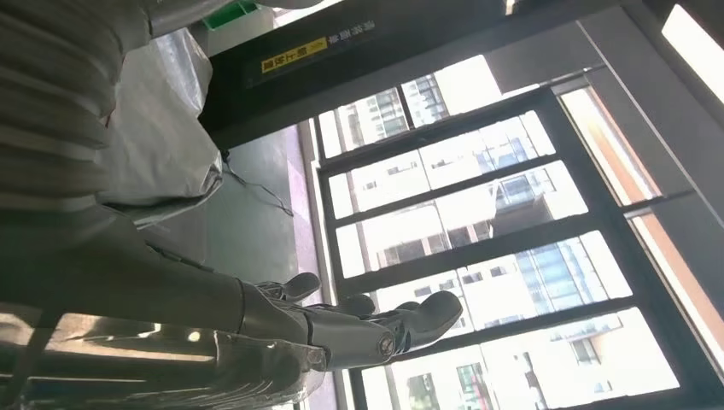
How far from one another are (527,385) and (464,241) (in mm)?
1010

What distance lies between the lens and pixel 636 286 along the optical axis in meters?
2.15

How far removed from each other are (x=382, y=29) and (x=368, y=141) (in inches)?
117.04

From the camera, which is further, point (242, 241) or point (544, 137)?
point (544, 137)

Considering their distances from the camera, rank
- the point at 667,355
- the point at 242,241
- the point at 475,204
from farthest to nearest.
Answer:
the point at 475,204
the point at 667,355
the point at 242,241

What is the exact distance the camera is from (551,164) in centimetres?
260.9

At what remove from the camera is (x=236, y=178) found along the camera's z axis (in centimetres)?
60.3

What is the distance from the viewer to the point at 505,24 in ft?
1.22

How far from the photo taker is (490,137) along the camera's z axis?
288.8 cm

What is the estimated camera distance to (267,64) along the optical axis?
0.45 m

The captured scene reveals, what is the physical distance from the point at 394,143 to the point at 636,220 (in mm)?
1843

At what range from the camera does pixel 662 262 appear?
2.13 m

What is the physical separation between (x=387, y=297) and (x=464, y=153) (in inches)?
51.08

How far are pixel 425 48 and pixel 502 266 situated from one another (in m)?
2.40

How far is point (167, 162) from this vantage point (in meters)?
0.26

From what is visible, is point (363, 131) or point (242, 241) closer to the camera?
point (242, 241)

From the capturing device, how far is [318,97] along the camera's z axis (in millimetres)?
418

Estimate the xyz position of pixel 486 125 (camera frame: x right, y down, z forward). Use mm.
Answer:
(997, -666, 2919)

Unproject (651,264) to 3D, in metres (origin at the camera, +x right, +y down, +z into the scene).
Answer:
(1.714, 0.323, 2.149)

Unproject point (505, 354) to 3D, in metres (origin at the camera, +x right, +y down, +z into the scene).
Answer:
(0.937, 0.944, 2.376)

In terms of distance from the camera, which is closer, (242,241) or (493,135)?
(242,241)

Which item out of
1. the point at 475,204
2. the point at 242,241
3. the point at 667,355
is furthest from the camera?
the point at 475,204

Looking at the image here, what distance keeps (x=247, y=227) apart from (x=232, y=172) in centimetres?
9.3
